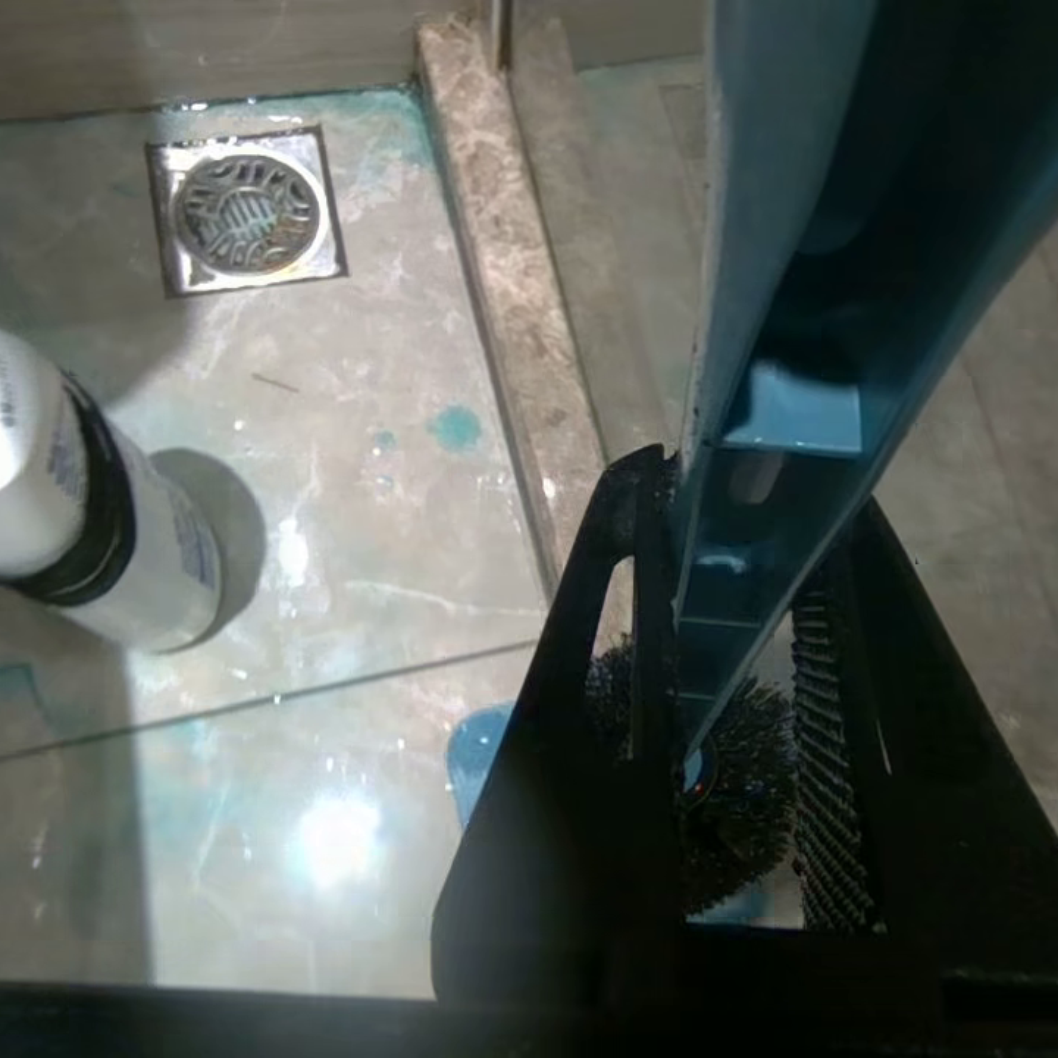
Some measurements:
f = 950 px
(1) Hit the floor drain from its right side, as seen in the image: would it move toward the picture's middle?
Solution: no
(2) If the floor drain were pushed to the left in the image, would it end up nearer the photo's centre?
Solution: no
